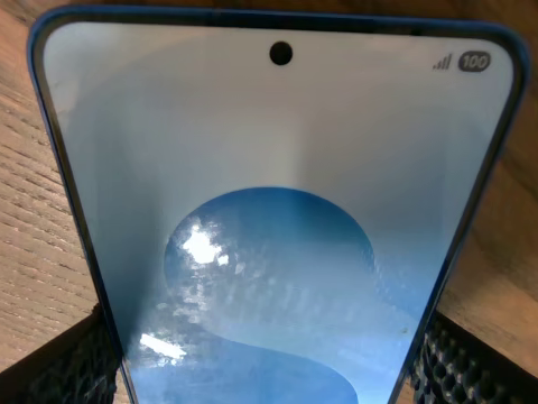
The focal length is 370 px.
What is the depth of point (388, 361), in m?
0.093
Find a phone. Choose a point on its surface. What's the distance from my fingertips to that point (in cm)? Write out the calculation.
Where the fingertips would meet: pixel (264, 331), depth ≈ 9.5 cm
Phone: pixel (277, 157), depth ≈ 6.7 cm
Forward = object depth - fingertip depth = 6.7 - 9.5 = -2.8 cm
Right of the fingertips ≈ 0.3 cm
Down from the fingertips ≈ -4.2 cm
Straight-line distance = sqrt(forward^2 + right^2 + down^2) = sqrt((-2.8)^2 + 0.3^2 + (-4.2)^2) = 5.1 cm
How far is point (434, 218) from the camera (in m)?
0.074
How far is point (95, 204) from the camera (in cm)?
7.2
